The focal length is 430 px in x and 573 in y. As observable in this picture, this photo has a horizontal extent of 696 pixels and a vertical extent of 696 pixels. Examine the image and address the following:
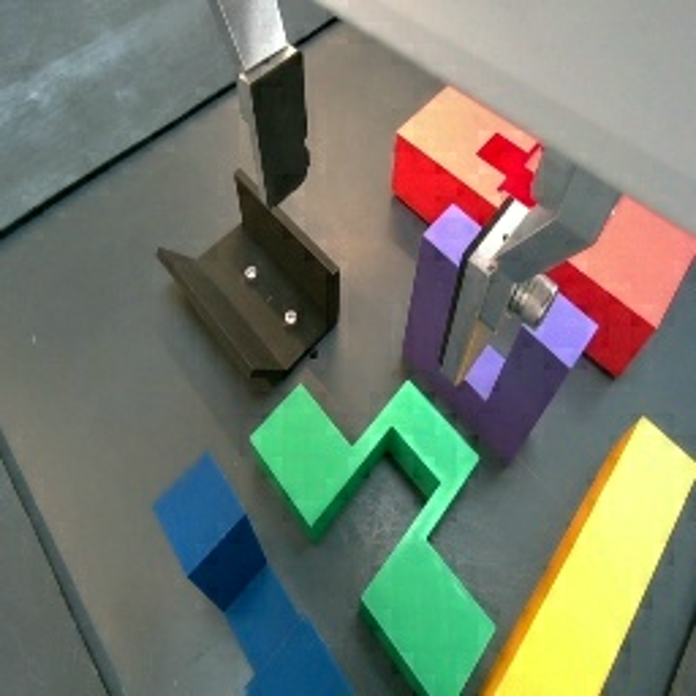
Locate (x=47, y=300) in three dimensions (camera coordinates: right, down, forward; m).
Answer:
(-0.247, -0.030, 0.355)

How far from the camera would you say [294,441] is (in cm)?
27.2

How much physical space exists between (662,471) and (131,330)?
38.3 centimetres

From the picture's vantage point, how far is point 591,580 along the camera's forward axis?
0.757ft

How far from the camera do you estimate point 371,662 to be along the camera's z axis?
24.6 centimetres

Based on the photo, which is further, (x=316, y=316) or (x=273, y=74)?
(x=316, y=316)

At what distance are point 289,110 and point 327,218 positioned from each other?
0.265m

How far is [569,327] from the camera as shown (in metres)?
0.225

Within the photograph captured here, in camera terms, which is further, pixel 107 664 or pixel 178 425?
pixel 178 425

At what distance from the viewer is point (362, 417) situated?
12.31 inches

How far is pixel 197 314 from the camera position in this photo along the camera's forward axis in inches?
13.82

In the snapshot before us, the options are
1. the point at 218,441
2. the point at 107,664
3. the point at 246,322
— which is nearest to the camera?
the point at 107,664

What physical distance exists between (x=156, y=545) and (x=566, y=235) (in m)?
0.272

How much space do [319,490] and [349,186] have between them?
0.807ft

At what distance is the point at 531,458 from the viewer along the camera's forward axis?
0.984 ft

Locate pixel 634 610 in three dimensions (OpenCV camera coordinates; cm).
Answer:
(15.7, 10.5, 22.4)

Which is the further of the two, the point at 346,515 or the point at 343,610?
the point at 346,515

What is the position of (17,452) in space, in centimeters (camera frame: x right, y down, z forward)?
(-22.9, 5.6, 29.8)

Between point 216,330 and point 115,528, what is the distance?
11.8 centimetres

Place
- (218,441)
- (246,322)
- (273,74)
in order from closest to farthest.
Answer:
(273,74)
(218,441)
(246,322)

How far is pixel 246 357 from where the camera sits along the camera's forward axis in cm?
29.1

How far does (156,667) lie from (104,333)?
19.7 centimetres

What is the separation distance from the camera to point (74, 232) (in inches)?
15.36
